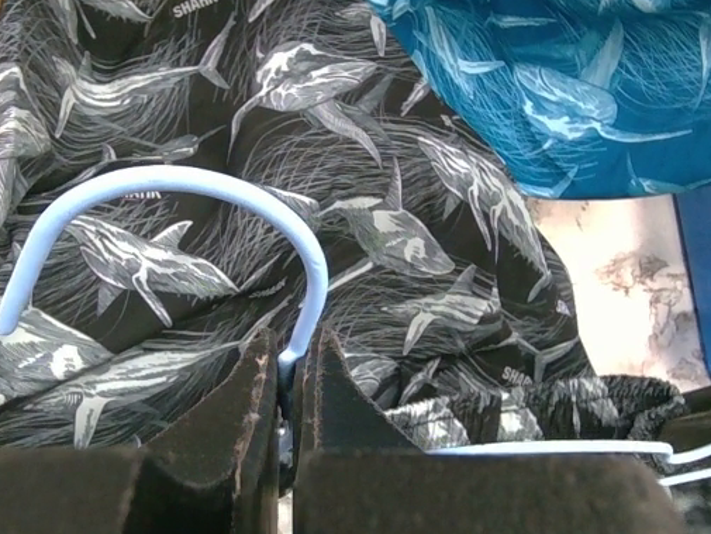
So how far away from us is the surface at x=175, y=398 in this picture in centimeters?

30.6 cm.

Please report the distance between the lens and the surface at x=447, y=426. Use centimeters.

30.5 cm.

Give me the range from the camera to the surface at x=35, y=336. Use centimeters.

24.9 cm.

